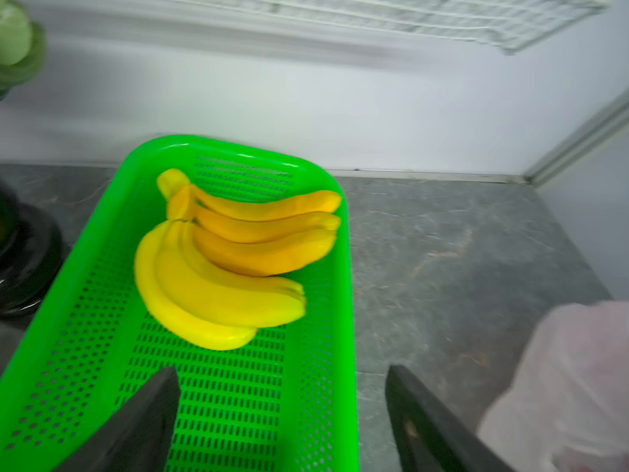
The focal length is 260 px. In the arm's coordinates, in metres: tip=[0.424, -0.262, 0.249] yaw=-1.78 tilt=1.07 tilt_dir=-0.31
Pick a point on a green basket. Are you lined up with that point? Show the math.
Green basket: at (80, 326)
Going straight down, the gripper lands at: (238, 410)
Gap right in the image ≈ -0.152 m
Gap up in the image ≈ 0.059 m
Image right, in the arm's axes = (cos(yaw), sin(yaw)) = (cos(-1.78), sin(-1.78)) = (-0.208, -0.978)
Image up, in the arm's axes = (-sin(yaw), cos(yaw)) = (0.978, -0.208)
Move = gap right * image right + gap up * image up = -0.152 * (-0.208, -0.978) + 0.059 * (0.978, -0.208) = (0.089, 0.136) m
Goal = tip + move = (0.424, -0.262) + (0.089, 0.136) = (0.513, -0.126) m
Length of the move = sqrt(0.089^2 + 0.136^2) = 0.163 m
Lined up (within 0.02 m)? 0.163 >= 0.02, so no
